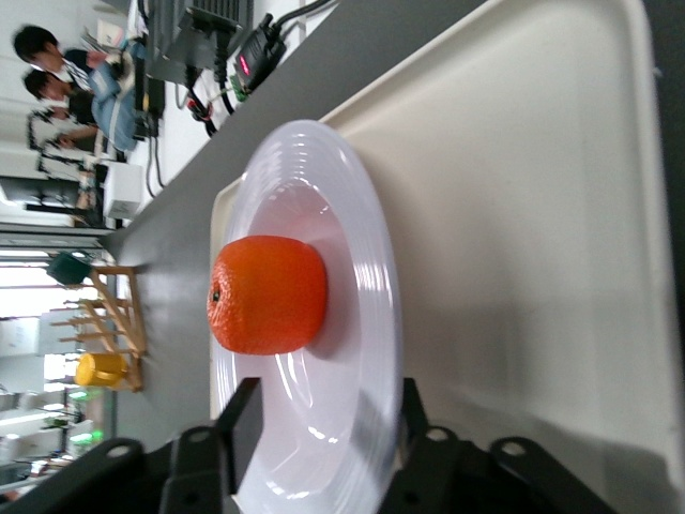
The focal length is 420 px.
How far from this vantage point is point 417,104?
188 mm

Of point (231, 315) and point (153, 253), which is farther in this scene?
point (153, 253)

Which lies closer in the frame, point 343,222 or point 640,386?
point 640,386

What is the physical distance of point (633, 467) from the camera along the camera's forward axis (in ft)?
0.37

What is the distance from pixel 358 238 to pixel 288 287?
0.07 m

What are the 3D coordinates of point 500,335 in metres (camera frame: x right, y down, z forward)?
(0.056, 0.028, 0.149)

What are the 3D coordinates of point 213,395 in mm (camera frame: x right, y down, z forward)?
(-131, 135, 408)

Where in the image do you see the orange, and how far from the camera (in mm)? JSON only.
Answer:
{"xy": [269, 295], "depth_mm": 212}

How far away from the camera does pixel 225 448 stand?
0.12 metres

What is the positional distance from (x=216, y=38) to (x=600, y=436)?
44.6cm

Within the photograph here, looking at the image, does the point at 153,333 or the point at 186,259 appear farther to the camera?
the point at 153,333

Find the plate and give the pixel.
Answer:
(354, 321)

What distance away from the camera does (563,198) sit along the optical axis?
0.13m

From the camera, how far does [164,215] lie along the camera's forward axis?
693 millimetres

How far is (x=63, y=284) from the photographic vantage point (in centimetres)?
94.6

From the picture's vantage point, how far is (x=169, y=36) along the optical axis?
450mm

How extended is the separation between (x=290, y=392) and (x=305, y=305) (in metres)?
0.08

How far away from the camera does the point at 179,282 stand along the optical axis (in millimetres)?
589
